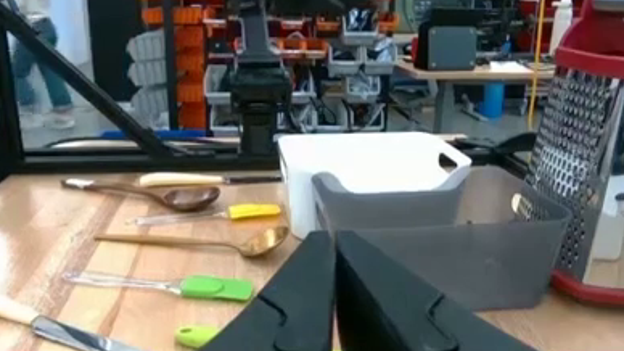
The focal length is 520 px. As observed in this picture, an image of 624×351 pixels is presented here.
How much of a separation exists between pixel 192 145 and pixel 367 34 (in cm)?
177.0

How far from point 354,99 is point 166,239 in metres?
2.07

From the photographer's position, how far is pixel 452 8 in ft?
7.56

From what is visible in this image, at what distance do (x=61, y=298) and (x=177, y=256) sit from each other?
9.9cm

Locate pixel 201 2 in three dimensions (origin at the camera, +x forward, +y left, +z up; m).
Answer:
(2.399, 0.520, 0.812)

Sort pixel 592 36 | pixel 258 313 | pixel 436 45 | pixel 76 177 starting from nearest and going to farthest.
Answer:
pixel 258 313, pixel 592 36, pixel 76 177, pixel 436 45

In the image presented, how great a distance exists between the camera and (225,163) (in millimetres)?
675

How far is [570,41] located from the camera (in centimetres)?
44.5

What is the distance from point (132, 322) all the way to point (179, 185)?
9.72 inches

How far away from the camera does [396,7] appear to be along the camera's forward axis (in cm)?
240.6

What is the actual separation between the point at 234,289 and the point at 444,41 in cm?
211.4

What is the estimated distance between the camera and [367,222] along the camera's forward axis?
17.14 inches

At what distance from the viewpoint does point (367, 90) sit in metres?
2.47

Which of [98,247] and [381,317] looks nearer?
[381,317]

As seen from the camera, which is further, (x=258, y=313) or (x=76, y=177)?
(x=76, y=177)

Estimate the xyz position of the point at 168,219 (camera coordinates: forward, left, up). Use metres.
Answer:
(0.503, 0.141, -0.043)

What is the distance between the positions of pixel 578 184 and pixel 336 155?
0.727 ft

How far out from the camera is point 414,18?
2421 mm

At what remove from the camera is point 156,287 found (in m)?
0.40

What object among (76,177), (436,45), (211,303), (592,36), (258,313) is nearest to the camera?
(258,313)

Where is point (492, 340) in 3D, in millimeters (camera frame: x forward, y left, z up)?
(63, -21, -19)

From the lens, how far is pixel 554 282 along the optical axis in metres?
0.44

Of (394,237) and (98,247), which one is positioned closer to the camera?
(394,237)
